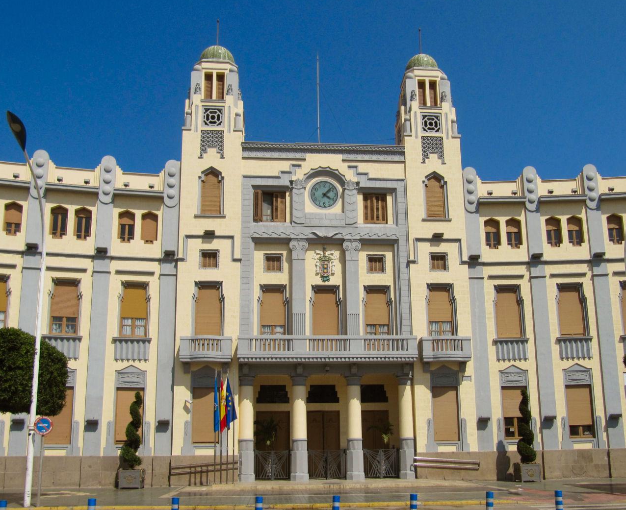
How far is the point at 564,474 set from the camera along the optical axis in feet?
115

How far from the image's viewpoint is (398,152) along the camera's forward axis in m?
39.7

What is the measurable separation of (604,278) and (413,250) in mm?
10354

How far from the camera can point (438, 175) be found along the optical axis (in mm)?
39293

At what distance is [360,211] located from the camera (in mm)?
38869

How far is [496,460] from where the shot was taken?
3530 cm

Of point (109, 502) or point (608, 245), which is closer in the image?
point (109, 502)

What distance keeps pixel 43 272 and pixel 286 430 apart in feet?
52.4

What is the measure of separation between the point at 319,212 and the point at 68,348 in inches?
577

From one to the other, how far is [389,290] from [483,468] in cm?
1027

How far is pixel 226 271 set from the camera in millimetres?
36866

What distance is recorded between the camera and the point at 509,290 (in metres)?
38.0

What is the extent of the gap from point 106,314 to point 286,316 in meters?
9.16

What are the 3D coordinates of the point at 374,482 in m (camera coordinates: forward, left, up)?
(32.72, -2.85, -10.61)

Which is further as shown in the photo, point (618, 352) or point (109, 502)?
point (618, 352)

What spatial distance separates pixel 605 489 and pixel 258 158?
23.6 m

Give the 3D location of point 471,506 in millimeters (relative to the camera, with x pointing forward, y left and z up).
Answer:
(24798, -5604, -8931)

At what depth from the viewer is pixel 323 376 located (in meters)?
37.0

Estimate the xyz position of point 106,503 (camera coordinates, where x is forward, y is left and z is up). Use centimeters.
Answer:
(2627, 767, -925)

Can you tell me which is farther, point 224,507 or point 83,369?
point 83,369

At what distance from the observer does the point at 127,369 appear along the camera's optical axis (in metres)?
35.1
